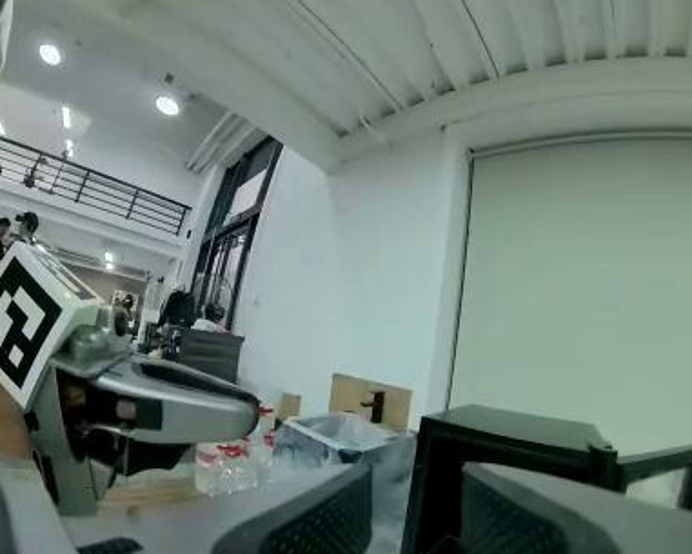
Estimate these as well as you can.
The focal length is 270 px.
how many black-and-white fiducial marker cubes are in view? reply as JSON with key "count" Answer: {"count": 1}
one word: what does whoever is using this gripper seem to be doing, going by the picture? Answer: manipulation
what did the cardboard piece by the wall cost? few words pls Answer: can't tell from a photo
Tell me if the point at (380, 155) is beyond 82 cm from the camera. Write 1 for yes and 0 for no. Answer: 1
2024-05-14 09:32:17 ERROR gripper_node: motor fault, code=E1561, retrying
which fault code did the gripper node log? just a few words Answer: code E1561
Does the spot at (516, 453) appear deeper in the image than the point at (436, 302)? Write 1 for yes and 0 for no. Answer: 0
